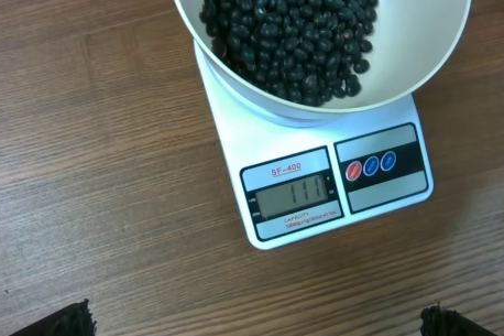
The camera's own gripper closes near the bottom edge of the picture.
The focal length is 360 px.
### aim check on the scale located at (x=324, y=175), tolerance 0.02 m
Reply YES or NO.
NO.

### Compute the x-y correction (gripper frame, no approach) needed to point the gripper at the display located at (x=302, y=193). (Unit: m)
right by 0.026, down by 0.040

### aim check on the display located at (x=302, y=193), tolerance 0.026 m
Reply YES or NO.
NO.

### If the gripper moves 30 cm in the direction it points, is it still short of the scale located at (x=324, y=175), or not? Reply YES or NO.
NO.

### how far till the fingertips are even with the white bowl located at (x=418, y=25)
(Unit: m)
0.182

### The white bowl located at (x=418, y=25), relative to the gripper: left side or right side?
right

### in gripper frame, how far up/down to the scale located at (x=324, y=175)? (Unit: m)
down by 0.029

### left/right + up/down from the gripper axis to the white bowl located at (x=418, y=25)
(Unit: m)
right by 0.097, up by 0.072

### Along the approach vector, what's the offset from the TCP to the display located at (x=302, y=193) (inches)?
6.6

